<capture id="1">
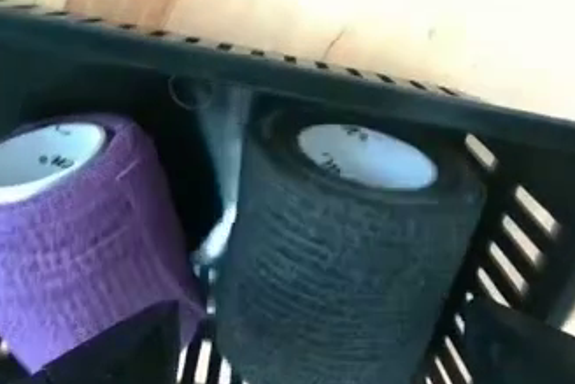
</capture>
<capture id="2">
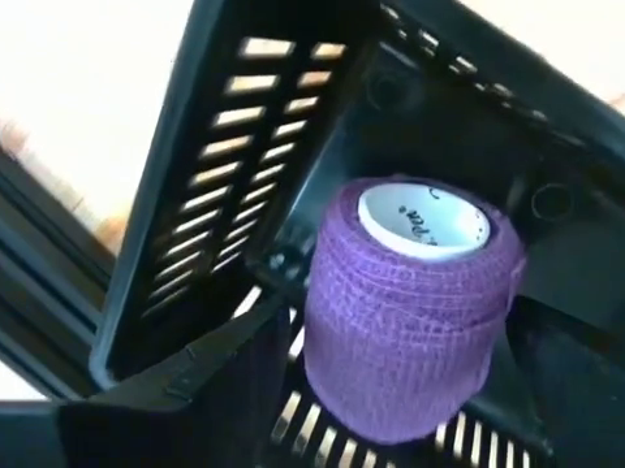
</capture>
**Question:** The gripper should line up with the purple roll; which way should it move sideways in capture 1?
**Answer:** left

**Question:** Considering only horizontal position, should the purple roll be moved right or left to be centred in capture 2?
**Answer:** left

